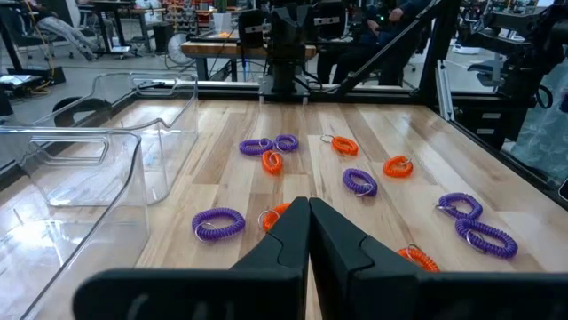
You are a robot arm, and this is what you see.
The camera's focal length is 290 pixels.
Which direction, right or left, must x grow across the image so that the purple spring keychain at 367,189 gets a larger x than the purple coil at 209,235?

Right.

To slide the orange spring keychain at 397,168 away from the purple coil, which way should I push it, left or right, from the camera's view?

Right.

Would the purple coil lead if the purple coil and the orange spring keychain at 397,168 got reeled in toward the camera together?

Yes.

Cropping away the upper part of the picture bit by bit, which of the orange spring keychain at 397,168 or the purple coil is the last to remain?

The purple coil.

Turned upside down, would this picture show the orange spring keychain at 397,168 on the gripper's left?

Yes.

